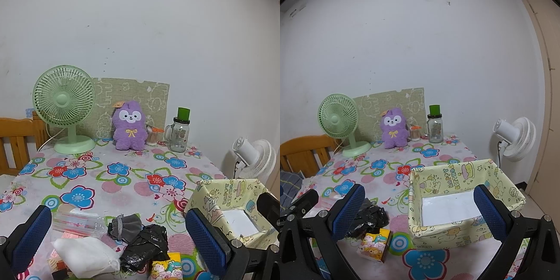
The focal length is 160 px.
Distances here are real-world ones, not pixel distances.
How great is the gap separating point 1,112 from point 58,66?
0.499m

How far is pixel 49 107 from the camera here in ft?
1.509

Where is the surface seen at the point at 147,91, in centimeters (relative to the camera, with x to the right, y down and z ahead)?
(3.8, -22.8, 73.2)

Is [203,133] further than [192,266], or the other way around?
[203,133]

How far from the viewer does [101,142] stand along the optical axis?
27.97 inches

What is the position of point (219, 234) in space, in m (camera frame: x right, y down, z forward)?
(0.047, 0.050, 0.072)

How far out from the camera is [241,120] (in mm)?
870

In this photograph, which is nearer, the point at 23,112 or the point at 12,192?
the point at 12,192

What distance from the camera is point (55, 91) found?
446 millimetres

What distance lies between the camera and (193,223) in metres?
0.093

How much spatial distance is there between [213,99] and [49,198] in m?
0.856

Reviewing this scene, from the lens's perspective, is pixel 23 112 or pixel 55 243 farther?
pixel 23 112

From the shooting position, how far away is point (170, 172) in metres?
0.518

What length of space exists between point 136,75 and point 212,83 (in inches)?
16.11

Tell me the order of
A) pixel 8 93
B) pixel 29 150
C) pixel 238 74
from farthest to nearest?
pixel 238 74, pixel 29 150, pixel 8 93

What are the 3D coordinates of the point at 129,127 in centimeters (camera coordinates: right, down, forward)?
(-4.1, -5.0, 64.5)

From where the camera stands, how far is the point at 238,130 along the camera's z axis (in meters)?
0.888

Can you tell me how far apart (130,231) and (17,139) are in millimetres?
741

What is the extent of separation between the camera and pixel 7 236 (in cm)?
19.0

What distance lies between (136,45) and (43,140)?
2.039ft

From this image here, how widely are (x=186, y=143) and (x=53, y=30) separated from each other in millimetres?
796

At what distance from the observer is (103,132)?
2.488ft

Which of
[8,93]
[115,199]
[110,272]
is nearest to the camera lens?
[110,272]
